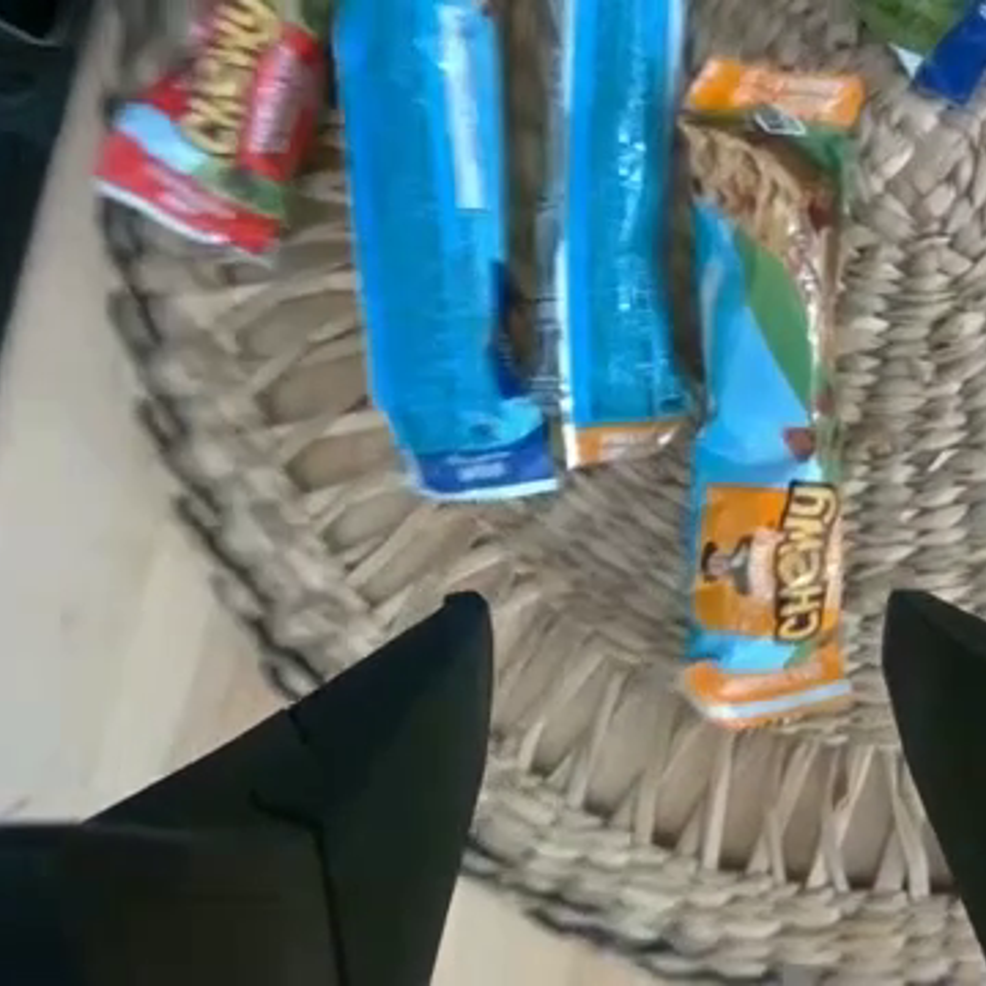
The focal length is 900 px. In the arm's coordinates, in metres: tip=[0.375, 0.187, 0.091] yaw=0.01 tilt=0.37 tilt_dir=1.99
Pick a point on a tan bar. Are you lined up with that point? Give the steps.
Tan bar: at (765, 521)
Where the gripper would land: (731, 574)
Error right in the picture ~ 0.006 m
Error up in the picture ~ 0.010 m
Picture right, in the arm's axes = (cos(yaw), sin(yaw)) = (cos(0.01), sin(0.01)) = (1.000, 0.010)
Picture up, in the arm's axes = (-sin(yaw), cos(yaw)) = (-0.010, 1.000)
Move = error right * picture right + error up * picture up = 0.006 * (1.000, 0.010) + 0.010 * (-0.010, 1.000) = (0.006, 0.010) m
Target = tip + move = (0.375, 0.187) + (0.006, 0.010) = (0.381, 0.197) m
Length of the move = sqrt(0.006**2 + 0.010**2) = 0.012 m
Lined up (within 0.02 m)? 0.012 < 0.02, so yes
